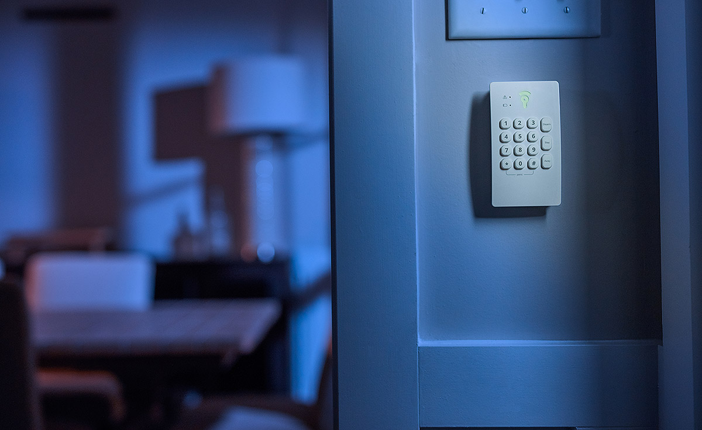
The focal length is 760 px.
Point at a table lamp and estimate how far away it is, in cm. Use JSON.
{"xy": [264, 125], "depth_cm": 274.6}
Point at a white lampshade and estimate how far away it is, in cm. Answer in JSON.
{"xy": [257, 95], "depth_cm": 272.9}
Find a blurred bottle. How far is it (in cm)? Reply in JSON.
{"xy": [218, 224], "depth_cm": 314.3}
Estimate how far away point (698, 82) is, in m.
1.298
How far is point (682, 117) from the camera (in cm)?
130.8
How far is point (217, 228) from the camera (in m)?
3.126
